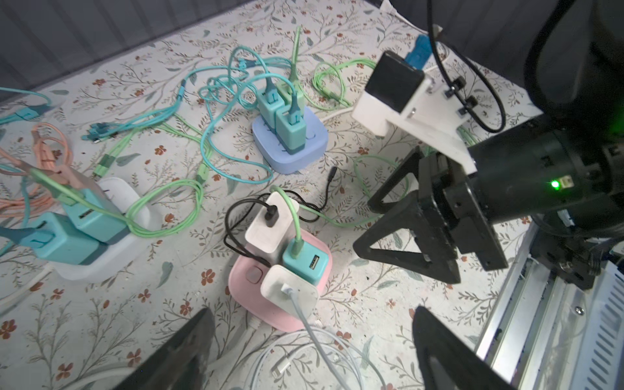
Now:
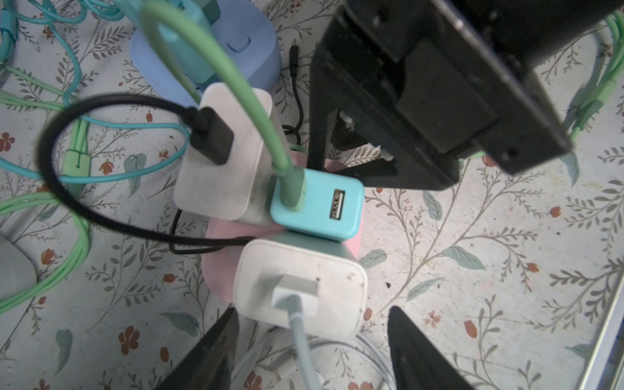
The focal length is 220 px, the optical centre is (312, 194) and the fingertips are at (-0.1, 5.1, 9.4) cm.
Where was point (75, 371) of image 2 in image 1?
[169, 288]
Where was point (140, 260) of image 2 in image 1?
[224, 232]
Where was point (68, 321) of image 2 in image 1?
[172, 258]
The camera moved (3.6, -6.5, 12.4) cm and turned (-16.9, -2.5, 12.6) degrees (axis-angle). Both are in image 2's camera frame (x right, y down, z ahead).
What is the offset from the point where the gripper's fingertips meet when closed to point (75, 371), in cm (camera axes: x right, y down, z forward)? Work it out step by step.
Match in image 1: (169, 288)
Lens distortion: small
Without the rotation = (169, 288) rotated by (16.9, 2.5, -12.6) degrees = (209, 241)
Shift in x = 209 − 75 = 134 px
Pixels from centre = 209 − 312 = -103 px
Depth = (focal length × move right − pixels from centre × move ahead) / shift = (220 × 3.6 − (-103) × 12.4) / 134 = (792 − (-1277.2)) / 134 = 2069.2 / 134 = 15.4 cm
Right of the camera ≈ -16.7 cm
Down from the camera ≈ 11.6 cm
From the fingertips = (right, down, depth) − fingertips = (-16.7, 11.6, 15.4) − (-0.1, 5.1, 9.4) = (-16.6, 6.5, 6.0) cm
Between the fingers? no
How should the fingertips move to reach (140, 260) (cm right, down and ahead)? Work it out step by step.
Match in image 1: (224, 232)
Lens distortion: small
Without the rotation = (224, 232) rotated by (16.9, 2.5, -12.6) degrees = (239, 184)
Shift in x = 239 − 140 = 99 px
Pixels from centre = 239 − 312 = -73 px
Depth = (focal length × move right − pixels from centre × move ahead) / shift = (220 × 3.6 − (-73) × 12.4) / 99 = (792 − (-905.2)) / 99 = 1697.2 / 99 = 17.1 cm
Right of the camera ≈ -13.4 cm
Down from the camera ≈ 4.8 cm
From the fingertips = (right, down, depth) − fingertips = (-13.4, 4.8, 17.1) − (-0.1, 5.1, 9.4) = (-13.3, -0.3, 7.7) cm
Between the fingers? no
